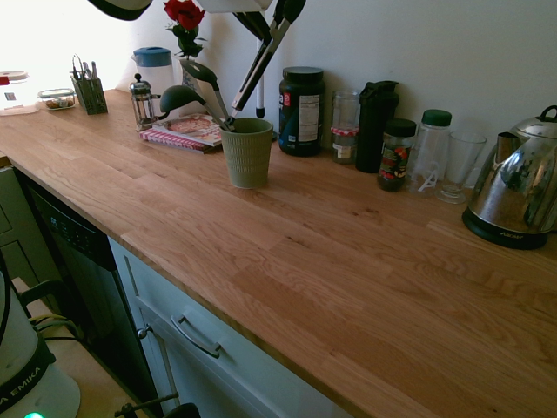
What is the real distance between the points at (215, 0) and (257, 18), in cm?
8.2
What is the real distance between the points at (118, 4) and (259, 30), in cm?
26.6
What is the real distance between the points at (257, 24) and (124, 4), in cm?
25.0
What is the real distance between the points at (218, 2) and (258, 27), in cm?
8.4
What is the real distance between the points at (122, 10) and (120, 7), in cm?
0.6
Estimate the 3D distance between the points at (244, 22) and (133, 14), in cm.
22.1
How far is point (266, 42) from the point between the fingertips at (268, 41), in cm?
1.4
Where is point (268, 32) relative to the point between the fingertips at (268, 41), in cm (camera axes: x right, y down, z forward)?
0.1, -0.8, -1.9
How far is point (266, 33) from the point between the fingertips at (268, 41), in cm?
2.2
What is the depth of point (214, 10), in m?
0.669
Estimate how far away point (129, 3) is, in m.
0.496
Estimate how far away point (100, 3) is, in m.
0.490
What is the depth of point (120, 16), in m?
0.515
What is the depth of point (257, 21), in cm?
65.4
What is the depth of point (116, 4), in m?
0.495
